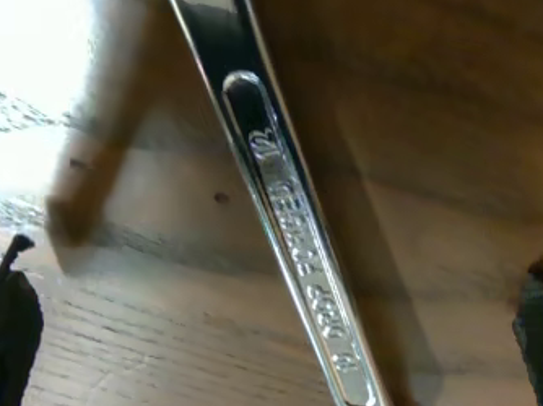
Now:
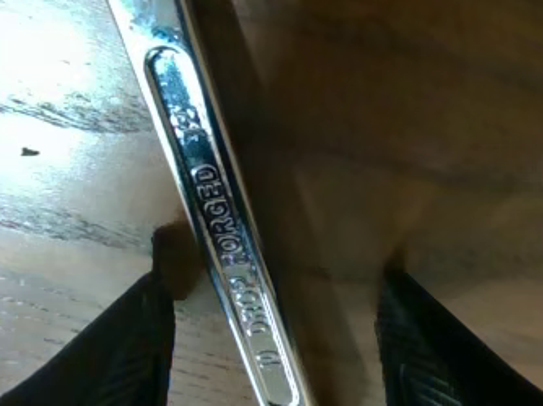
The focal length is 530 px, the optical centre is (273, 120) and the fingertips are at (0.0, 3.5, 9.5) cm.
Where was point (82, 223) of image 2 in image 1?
[123, 231]
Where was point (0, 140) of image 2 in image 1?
[50, 151]
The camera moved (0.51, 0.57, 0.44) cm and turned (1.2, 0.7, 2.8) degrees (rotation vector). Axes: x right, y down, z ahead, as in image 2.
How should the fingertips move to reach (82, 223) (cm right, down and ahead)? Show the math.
In image 1: (123, 231)
Lens distortion: small
Corrected for the turn = (123, 231) rotated by (-1.2, -0.7, -2.8) degrees = (121, 250)
Shift in x = 121 - 82 = 39 px
Pixels from centre = 121 - 273 = -152 px
Depth = (focal length · move right - pixels from centre · move ahead) / shift = (530 · 0.51 - (-152) · 0.44) / 39 = (270.3 - (-66.88)) / 39 = 337.18 / 39 = 8.6 cm
Right of the camera = (x - centre x) · depth / focal length = (82 - 273) · 8.6 / 530 = -3.1 cm
Down from the camera = (y - centre y) · depth / focal length = (223 - 120) · 8.6 / 530 = 1.7 cm
From the fingertips = (right, down, depth) - fingertips = (-3.1, 1.7, 8.6) - (0.0, 3.5, 9.5) = (-3.1, -1.8, -0.9) cm
Between the fingers? no
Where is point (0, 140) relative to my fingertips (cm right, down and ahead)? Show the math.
In image 1: (50, 151)
Lens distortion: small
Corrected for the turn = (50, 151) rotated by (-1.2, -0.7, -2.8) degrees = (44, 173)
Shift in x = 44 - 0 = 44 px
Pixels from centre = 44 - 273 = -229 px
Depth = (focal length · move right - pixels from centre · move ahead) / shift = (530 · 0.51 - (-229) · 0.44) / 44 = (270.3 - (-100.76)) / 44 = 371.06 / 44 = 8.4 cm
Right of the camera = (x - centre x) · depth / focal length = (0 - 273) · 8.4 / 530 = -4.3 cm
Down from the camera = (y - centre y) · depth / focal length = (140 - 120) · 8.4 / 530 = 0.3 cm
From the fingertips = (right, down, depth) - fingertips = (-4.3, 0.3, 8.4) - (0.0, 3.5, 9.5) = (-4.3, -3.2, -1.1) cm
Between the fingers? no
